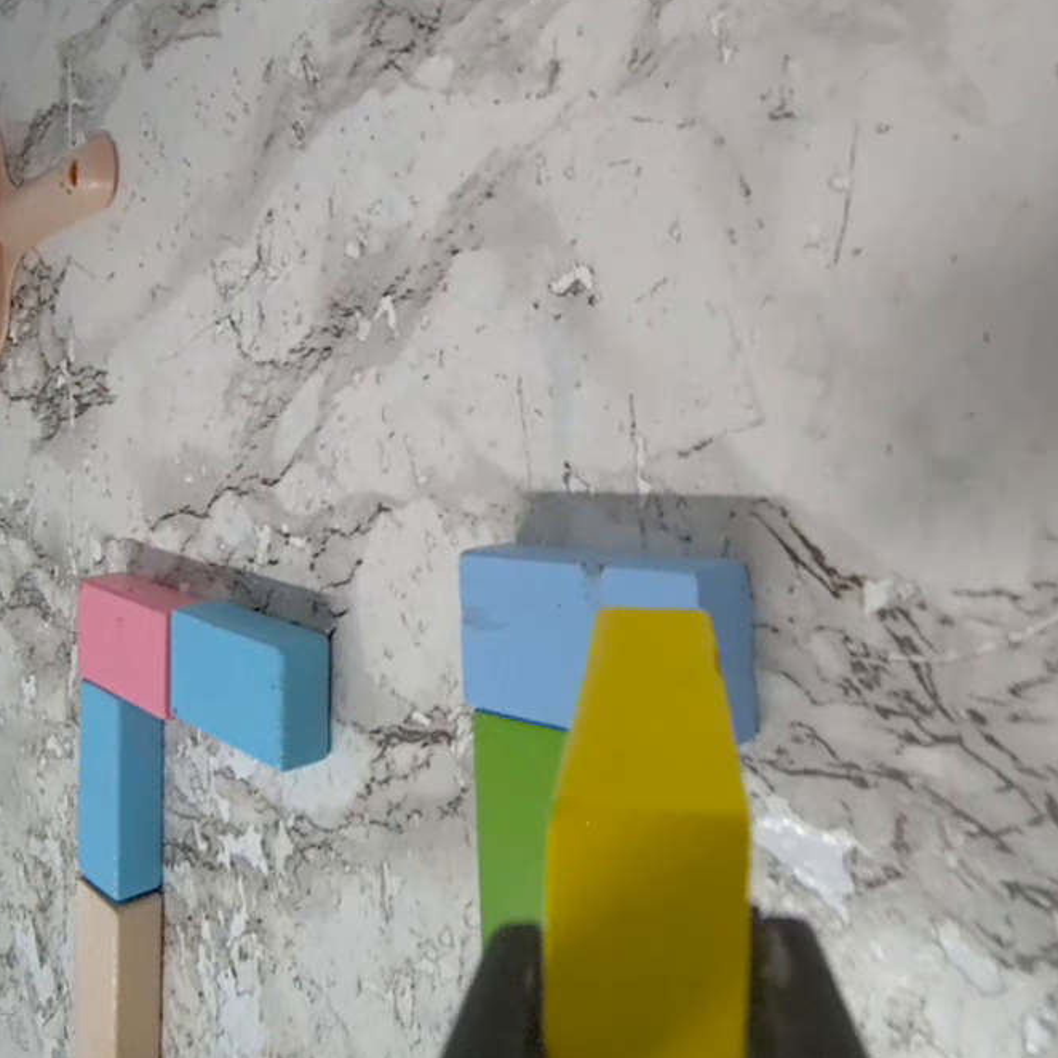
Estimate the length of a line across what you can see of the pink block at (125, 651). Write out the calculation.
Actual size: about 3.4 cm
Opposite edges: (117, 695), (139, 579)
Apparent size = sqrt((139 - 117)^2 + (695 - 579)^2) = 118 px
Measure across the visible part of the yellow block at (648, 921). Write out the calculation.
Actual size: about 1.6 cm
Opposite edges: (547, 919), (748, 923)
Apparent size = sqrt((748 - 547)^2 + (923 - 919)^2) = 201 px
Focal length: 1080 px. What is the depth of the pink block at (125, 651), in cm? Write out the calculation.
Distance = focal length * actual size / apparent size = 1080 * 3.4 / 118 = 31.1 cm
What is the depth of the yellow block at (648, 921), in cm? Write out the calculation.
Distance = focal length * actual size / apparent size = 1080 * 1.6 / 201 = 8.6 cm
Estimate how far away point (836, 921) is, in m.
0.173
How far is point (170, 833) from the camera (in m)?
0.327
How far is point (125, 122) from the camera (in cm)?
34.6
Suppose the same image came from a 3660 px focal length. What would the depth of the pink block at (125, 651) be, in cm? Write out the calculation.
Distance = focal length * actual size / apparent size = 3660 * 3.4 / 118 = 105.5 cm
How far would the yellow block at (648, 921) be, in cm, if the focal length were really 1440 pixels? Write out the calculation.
Distance = focal length * actual size / apparent size = 1440 * 1.6 / 201 = 11.5 cm
